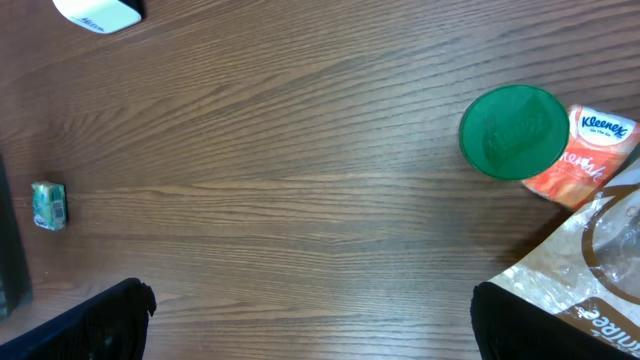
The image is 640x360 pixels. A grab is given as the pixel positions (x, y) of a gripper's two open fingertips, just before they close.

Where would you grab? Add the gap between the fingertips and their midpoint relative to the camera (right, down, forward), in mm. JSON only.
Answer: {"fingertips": [[499, 188], [509, 75]], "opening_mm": 86, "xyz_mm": [143, -35, 246]}

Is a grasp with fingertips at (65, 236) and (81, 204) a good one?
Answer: No

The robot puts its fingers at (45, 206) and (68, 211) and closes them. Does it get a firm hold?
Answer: Yes

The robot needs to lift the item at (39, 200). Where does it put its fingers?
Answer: [[58, 179], [64, 230]]

